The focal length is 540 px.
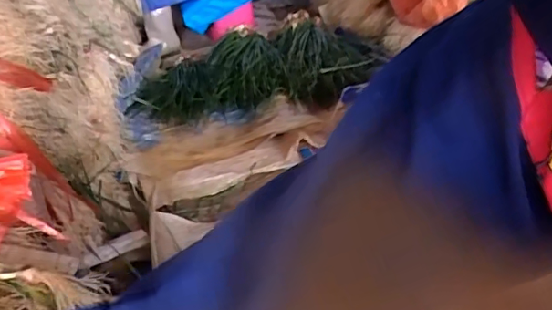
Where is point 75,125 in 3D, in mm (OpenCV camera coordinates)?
(-402, -59, 1052)

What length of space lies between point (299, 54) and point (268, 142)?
45.1cm

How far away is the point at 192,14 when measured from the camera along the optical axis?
2.20m

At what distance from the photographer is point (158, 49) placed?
6.053 feet

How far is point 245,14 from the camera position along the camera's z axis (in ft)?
8.87

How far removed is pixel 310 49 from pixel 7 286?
54.24 inches

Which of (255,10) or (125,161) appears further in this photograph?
(255,10)

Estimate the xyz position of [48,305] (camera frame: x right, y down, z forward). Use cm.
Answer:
(-23.9, 15.9, 55.6)

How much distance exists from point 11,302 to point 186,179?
2.564 ft

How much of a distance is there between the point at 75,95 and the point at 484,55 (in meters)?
0.94

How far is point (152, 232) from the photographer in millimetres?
1075

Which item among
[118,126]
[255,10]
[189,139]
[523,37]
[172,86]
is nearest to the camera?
[523,37]

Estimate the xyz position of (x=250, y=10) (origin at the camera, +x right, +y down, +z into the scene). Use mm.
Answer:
(-131, -737, 2703)

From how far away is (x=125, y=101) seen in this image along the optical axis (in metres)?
1.51

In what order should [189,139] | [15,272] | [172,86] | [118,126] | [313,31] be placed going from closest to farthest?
[15,272] → [118,126] → [189,139] → [172,86] → [313,31]

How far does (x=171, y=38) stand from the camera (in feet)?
7.67

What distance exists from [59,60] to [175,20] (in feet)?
4.55

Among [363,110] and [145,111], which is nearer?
[363,110]

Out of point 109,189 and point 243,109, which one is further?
point 243,109

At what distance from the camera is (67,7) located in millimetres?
1141

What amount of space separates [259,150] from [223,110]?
9.93 inches

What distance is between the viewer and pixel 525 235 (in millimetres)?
276

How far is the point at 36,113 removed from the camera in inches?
33.39
